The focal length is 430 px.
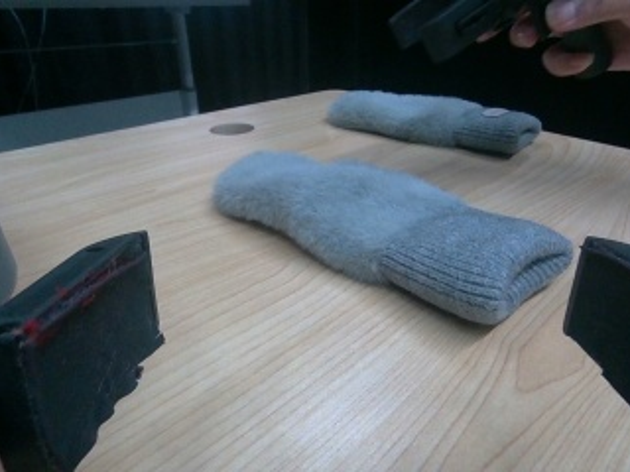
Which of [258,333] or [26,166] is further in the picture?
[26,166]

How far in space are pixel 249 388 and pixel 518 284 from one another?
129 mm

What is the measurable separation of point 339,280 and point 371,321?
3.6 cm

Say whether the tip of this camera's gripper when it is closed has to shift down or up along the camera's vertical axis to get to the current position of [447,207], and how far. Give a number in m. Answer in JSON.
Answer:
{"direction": "up", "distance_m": 0.024}

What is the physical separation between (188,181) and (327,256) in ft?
0.552

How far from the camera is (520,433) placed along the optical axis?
0.147 m

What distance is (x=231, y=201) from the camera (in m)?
0.285

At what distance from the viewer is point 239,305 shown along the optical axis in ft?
0.691

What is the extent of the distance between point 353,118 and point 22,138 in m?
1.122

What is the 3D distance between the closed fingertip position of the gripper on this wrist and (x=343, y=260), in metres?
0.120

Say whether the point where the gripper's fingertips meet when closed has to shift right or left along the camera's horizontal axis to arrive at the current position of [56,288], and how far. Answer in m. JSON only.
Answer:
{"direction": "left", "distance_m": 0.050}

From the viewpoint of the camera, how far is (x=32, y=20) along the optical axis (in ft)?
3.712

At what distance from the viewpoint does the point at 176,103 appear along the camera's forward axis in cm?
134.1

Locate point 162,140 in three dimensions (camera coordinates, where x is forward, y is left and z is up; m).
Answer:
(0.453, 0.161, 0.101)

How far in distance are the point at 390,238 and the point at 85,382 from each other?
0.173 meters

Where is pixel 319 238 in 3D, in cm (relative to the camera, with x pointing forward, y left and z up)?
(23.8, -0.3, -0.2)

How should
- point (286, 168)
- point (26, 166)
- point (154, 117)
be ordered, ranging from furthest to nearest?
point (154, 117)
point (26, 166)
point (286, 168)

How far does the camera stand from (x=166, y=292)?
0.220 metres

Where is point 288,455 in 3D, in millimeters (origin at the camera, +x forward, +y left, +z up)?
(142, 9, -73)

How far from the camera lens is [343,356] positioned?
0.180 meters

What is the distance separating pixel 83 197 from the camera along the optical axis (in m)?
0.325

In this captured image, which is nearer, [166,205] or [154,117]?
[166,205]

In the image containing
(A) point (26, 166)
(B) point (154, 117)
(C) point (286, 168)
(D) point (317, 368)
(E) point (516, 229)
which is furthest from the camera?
(B) point (154, 117)

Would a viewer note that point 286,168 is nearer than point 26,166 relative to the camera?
Yes

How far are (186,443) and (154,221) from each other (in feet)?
0.586

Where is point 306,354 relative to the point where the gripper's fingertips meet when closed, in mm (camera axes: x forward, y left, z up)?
(68, 15, -43)

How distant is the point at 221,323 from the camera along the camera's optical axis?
19.9 cm
